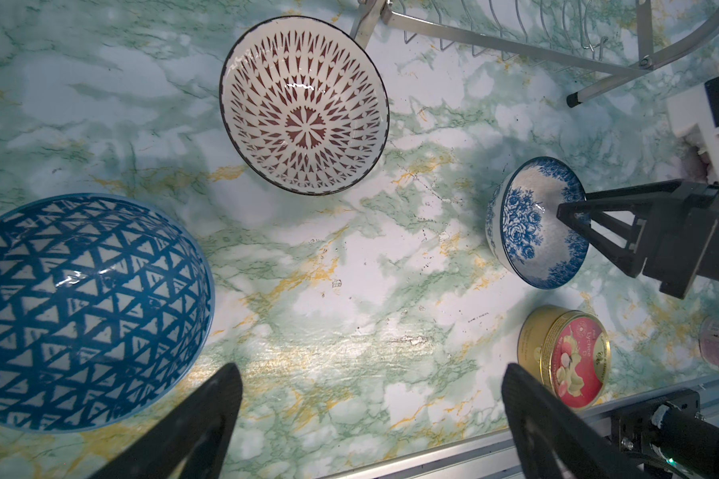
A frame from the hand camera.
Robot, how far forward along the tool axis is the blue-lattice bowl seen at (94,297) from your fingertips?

The blue-lattice bowl seen at (94,297) is 3.1 inches ahead.

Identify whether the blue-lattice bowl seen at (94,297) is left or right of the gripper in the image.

Confirmed: left.

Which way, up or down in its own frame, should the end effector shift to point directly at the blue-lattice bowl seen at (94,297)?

In the gripper frame, the vertical direction toward the blue-lattice bowl seen at (94,297) is down.

